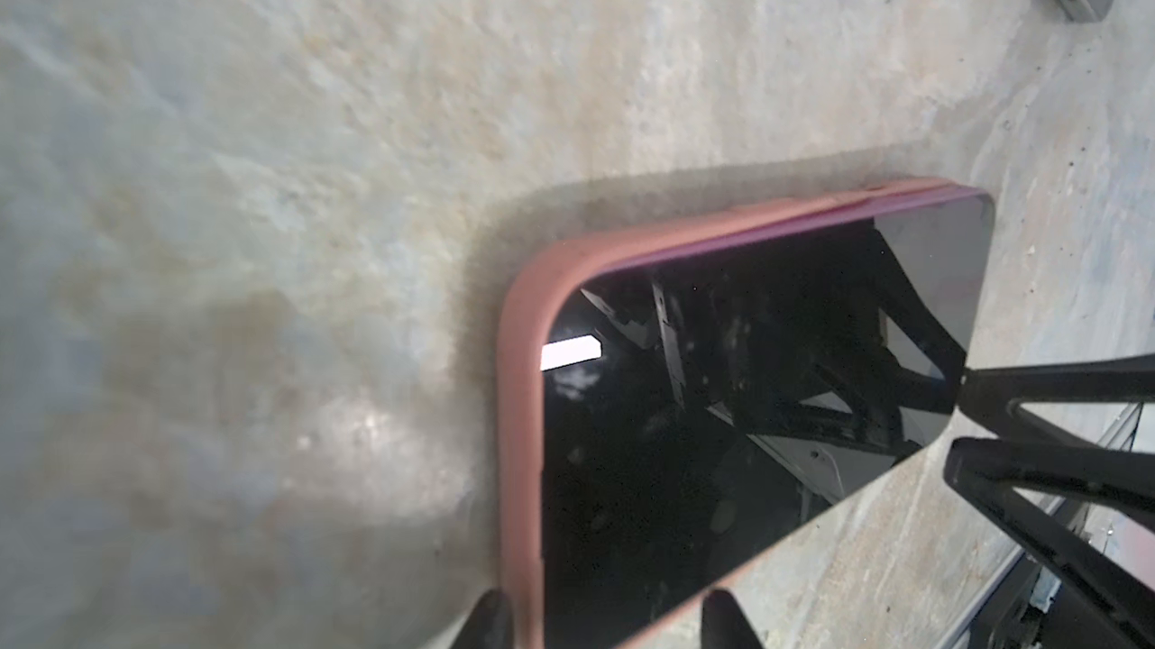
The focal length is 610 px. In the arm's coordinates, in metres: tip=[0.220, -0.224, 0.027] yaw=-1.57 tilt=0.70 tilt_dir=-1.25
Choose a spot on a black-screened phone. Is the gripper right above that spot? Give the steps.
Black-screened phone: pixel (739, 422)
Spot straight below the gripper: (576, 601)
Error right in the picture ≈ 0.036 m
Error up in the picture ≈ 0.019 m
Picture right, in the arm's axes = (cos(yaw), sin(yaw)) = (cos(-1.57), sin(-1.57)) = (0.001, -1.000)
Picture up, in the arm's axes = (-sin(yaw), cos(yaw)) = (1.000, 0.001)
Move = error right · picture right + error up · picture up = 0.036 · (0.001, -1.000) + 0.019 · (1.000, 0.001) = (0.019, -0.036) m
New position = tip + move = (0.220, -0.224) + (0.019, -0.036) = (0.239, -0.260) m
Length of the move = √(0.019² + (-0.036)²) = 0.041 m
Lined up (within 0.02 m)? 0.041 ≥ 0.02, so no
